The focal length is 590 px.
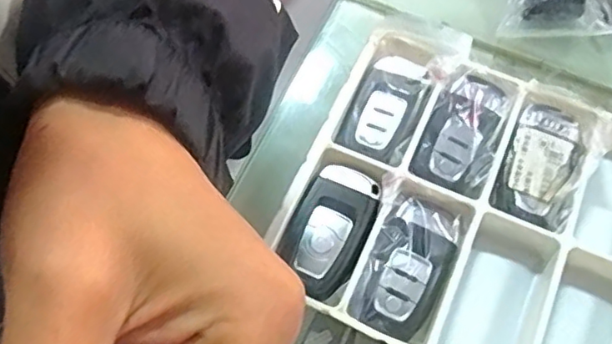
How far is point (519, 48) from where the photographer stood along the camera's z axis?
15.08 inches

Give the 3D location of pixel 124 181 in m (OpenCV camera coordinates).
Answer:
(-0.040, 0.002, 0.130)

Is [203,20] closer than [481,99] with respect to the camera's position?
Yes

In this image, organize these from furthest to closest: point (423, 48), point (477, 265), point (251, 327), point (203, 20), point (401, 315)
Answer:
point (423, 48) → point (477, 265) → point (401, 315) → point (203, 20) → point (251, 327)

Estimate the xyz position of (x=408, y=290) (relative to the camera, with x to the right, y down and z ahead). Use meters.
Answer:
(0.052, 0.060, 0.301)

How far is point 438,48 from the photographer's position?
35.5cm

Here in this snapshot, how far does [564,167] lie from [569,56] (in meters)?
0.093

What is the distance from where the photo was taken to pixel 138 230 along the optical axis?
125 mm

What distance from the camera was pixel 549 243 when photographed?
31.0cm

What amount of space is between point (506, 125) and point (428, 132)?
46 mm

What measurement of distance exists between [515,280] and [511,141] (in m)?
0.077

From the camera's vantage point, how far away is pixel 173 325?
4.83 inches

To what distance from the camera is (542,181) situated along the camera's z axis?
32.8 centimetres

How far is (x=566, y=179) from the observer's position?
328 mm

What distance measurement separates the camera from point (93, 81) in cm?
14.5

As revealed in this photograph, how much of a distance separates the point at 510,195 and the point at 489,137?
0.036 m

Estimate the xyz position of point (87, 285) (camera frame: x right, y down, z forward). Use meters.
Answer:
(-0.043, 0.022, 0.116)

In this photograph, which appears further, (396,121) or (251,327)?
(396,121)

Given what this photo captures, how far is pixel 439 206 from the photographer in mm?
323

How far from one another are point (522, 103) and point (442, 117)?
0.048 m

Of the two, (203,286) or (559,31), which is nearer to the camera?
(203,286)

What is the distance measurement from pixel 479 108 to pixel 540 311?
0.117 m

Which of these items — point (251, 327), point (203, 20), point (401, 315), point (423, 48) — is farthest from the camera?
point (423, 48)
